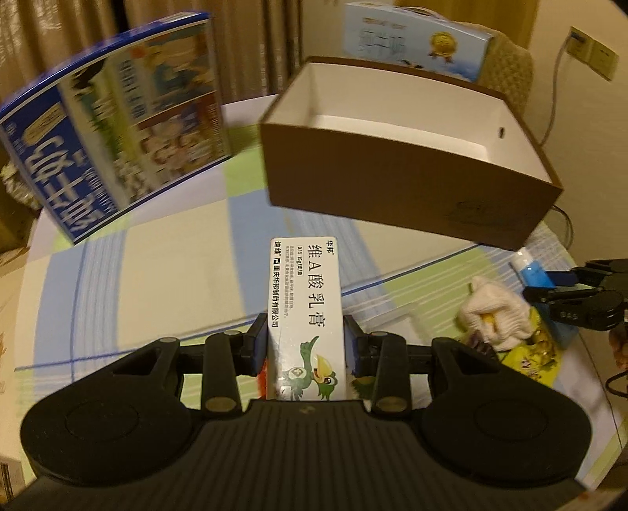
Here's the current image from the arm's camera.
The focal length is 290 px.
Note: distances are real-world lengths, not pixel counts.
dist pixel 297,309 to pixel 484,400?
92 mm

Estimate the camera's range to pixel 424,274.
310 mm

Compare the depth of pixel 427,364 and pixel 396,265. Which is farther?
pixel 396,265

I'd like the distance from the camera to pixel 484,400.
55 mm

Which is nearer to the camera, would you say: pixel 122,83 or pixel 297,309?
pixel 297,309

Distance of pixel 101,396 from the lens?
53 mm

